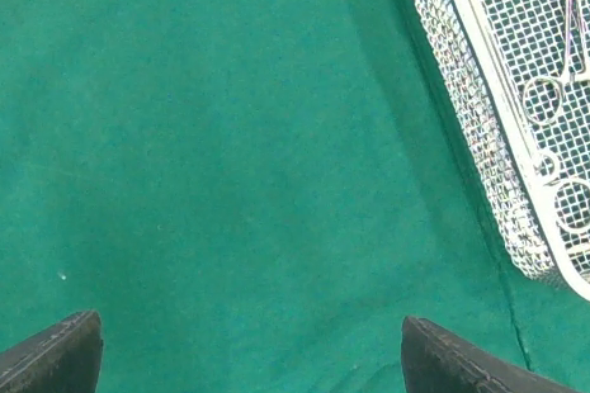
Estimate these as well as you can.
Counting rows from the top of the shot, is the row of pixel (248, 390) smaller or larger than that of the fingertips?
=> larger
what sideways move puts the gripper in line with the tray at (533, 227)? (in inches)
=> right: 5.3 inches
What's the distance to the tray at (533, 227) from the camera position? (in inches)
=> 10.3 inches
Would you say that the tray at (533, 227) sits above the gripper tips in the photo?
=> yes
